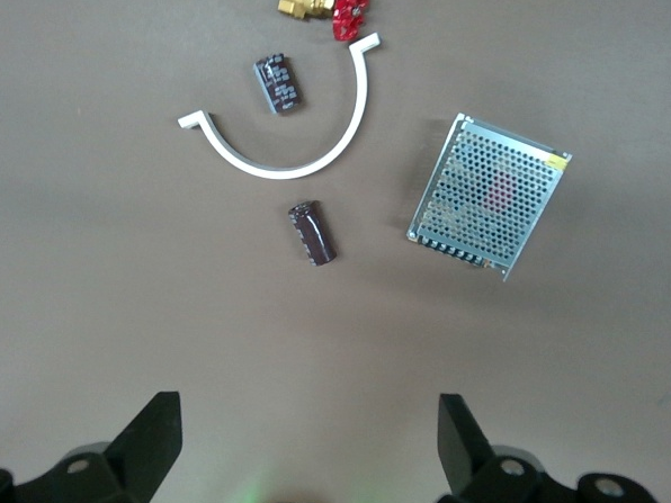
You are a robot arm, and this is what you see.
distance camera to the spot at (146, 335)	0.51 metres
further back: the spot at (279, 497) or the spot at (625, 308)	the spot at (279, 497)
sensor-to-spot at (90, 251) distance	0.48 metres
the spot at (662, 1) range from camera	0.37 metres
